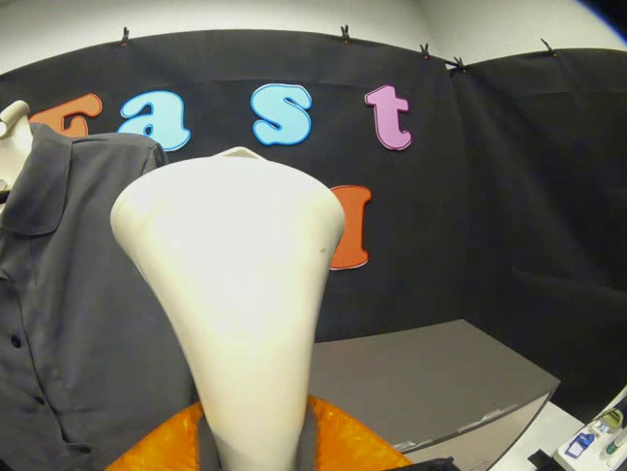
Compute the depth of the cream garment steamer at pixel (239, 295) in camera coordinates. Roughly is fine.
approx. 107 mm
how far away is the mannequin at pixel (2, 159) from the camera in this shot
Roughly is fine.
approx. 228 mm
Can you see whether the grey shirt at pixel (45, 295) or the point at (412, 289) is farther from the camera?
the point at (412, 289)
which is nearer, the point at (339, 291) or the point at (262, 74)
the point at (262, 74)
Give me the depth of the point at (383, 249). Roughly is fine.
approx. 1188 mm
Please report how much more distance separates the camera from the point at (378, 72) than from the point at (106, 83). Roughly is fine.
approx. 351 mm
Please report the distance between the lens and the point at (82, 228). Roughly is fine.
approx. 257 mm
